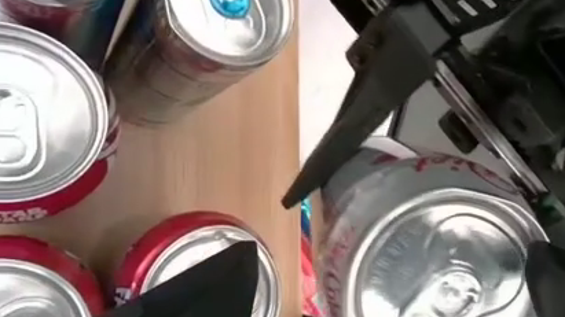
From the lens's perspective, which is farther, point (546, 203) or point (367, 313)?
point (546, 203)

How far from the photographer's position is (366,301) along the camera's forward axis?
4.24 inches

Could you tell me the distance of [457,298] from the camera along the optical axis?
0.106 m

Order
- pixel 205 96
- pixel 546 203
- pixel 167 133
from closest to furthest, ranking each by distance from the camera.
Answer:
1. pixel 546 203
2. pixel 205 96
3. pixel 167 133

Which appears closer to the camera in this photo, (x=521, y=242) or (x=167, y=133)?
(x=521, y=242)

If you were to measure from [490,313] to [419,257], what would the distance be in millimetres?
24

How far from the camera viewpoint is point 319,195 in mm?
172

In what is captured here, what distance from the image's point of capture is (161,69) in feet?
0.621

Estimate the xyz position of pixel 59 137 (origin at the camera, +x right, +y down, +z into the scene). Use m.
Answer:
(-0.069, -0.006, 0.151)

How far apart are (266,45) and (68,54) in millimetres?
66

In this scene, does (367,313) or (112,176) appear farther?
(112,176)

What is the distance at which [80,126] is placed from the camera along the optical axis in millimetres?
155

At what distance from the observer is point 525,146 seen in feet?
0.568

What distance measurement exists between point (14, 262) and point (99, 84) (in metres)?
0.061

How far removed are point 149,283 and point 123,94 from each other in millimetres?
118

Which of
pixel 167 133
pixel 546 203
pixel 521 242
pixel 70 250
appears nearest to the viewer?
pixel 521 242

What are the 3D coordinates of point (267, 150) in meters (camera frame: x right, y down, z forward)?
(-0.009, -0.005, 0.316)

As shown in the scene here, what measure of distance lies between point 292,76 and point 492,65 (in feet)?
0.606

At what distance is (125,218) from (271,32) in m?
0.153

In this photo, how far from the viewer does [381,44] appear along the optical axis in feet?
0.522

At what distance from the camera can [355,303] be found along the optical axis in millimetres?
107

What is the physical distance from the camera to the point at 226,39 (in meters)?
0.168

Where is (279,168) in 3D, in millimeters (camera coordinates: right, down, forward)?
(-1, 7, 319)
